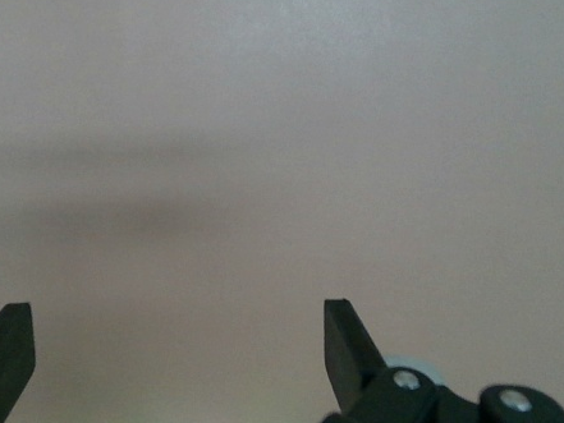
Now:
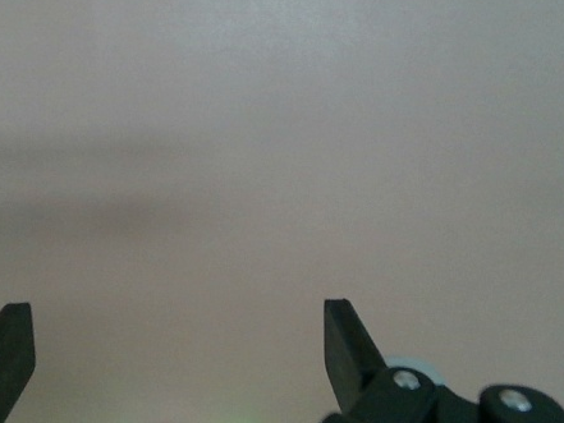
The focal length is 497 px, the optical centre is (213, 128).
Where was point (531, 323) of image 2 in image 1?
out of view
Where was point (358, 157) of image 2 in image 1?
[395, 162]
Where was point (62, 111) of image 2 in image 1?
[92, 118]
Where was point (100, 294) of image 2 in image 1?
[132, 301]
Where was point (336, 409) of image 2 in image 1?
on the gripper
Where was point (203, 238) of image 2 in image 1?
[235, 245]
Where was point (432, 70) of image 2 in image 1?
[474, 70]
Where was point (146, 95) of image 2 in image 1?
[175, 100]
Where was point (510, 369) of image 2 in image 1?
out of view
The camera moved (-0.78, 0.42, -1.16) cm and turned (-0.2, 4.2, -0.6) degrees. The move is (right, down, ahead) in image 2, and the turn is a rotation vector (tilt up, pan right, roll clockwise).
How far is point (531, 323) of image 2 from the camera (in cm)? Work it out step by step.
Match in image 1: out of view, so can't triangulate
Estimated depth: about 69.5 cm
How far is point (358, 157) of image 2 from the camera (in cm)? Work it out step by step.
Match in image 1: (395, 162)
Lens distortion: small
With the camera's turn undone = (395, 162) rotated by (0.2, -4.2, 0.6) degrees = (354, 161)
Shift in x = 354 - 358 = -4 px, too small to triangulate
Estimated depth: about 65.6 cm
